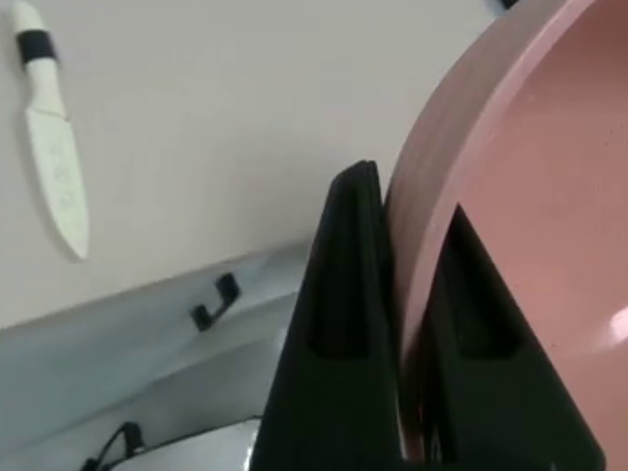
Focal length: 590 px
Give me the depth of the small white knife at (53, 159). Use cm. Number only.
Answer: 39.2
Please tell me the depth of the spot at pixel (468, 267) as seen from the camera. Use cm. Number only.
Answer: 9.1
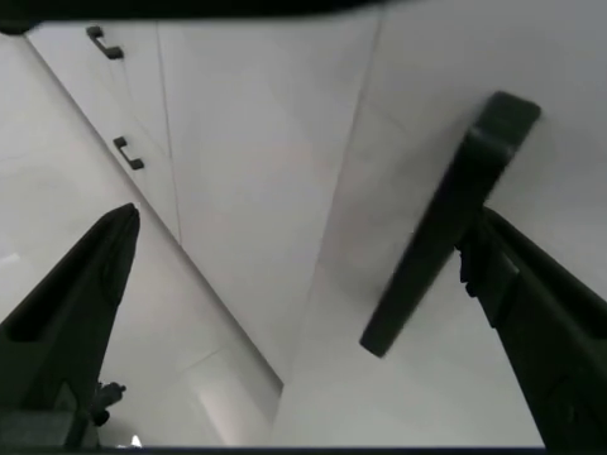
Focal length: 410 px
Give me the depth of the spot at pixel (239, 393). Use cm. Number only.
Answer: 68.6
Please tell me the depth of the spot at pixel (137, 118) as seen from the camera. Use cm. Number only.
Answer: 66.5
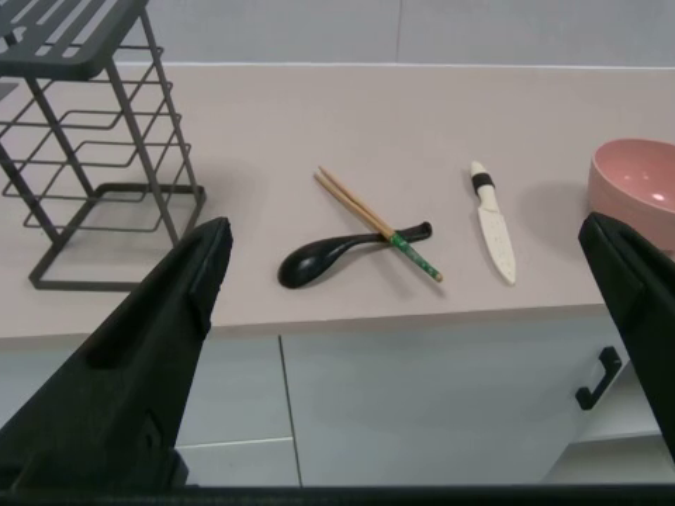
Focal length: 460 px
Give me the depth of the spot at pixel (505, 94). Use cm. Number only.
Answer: 75.4
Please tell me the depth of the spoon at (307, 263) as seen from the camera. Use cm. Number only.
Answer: 41.0
